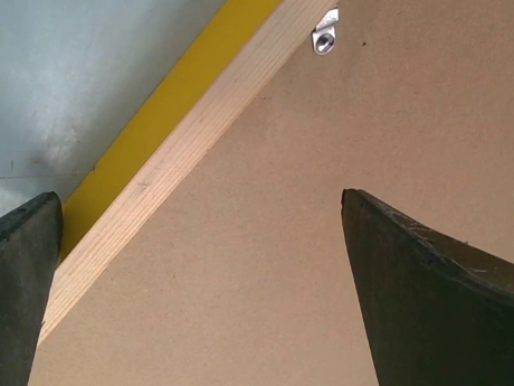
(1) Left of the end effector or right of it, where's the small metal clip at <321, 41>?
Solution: Right.
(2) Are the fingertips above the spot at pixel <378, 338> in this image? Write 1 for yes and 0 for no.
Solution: 1.
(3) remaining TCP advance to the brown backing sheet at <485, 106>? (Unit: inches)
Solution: 2.7 in.
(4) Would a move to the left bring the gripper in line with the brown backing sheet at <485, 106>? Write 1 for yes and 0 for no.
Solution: 0
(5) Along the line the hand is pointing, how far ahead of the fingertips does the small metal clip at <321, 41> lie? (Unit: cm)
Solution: 4.5 cm.
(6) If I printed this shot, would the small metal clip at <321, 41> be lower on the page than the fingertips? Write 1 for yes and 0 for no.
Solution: 0.
